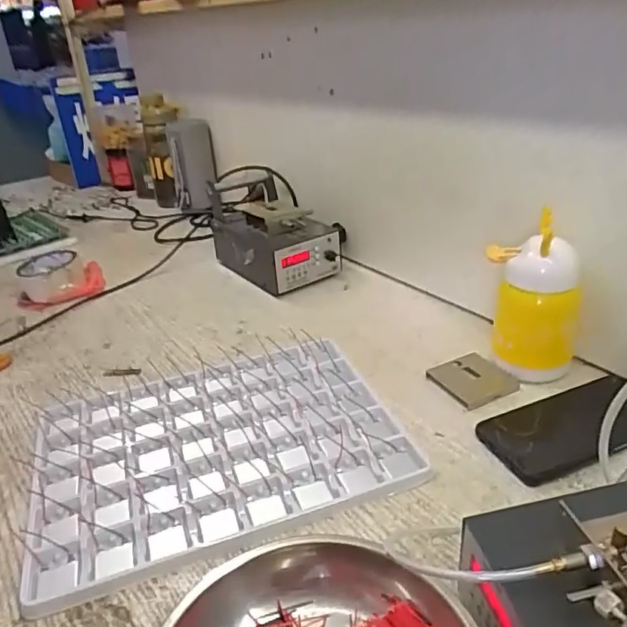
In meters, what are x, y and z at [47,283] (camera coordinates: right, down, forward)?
(-0.369, -0.041, 0.776)

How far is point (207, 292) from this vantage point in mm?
786

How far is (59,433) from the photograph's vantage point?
51.8 centimetres

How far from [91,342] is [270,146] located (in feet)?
1.558

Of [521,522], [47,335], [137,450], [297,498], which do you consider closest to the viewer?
[521,522]

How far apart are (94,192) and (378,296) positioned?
33.06 inches

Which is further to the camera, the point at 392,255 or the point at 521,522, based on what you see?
the point at 392,255

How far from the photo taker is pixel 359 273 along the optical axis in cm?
81.6

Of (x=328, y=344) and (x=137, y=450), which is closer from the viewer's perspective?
(x=137, y=450)

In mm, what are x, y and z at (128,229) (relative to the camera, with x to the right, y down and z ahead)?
(-349, -159, 1054)

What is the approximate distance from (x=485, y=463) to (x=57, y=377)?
1.517 ft

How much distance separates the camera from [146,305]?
2.496 feet

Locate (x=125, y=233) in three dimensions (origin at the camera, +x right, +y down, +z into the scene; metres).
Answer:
(-0.351, -0.148, 1.040)

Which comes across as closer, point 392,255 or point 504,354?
point 504,354

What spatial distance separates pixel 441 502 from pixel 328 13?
57.0 cm

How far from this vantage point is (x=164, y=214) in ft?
3.611

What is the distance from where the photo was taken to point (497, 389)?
21.46 inches

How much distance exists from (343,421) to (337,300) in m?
0.259

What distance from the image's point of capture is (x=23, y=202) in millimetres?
1257

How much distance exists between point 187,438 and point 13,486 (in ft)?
0.493

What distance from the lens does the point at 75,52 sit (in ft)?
4.122

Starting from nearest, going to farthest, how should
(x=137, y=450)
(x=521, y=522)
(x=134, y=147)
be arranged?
(x=521, y=522) → (x=137, y=450) → (x=134, y=147)

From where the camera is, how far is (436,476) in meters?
0.456
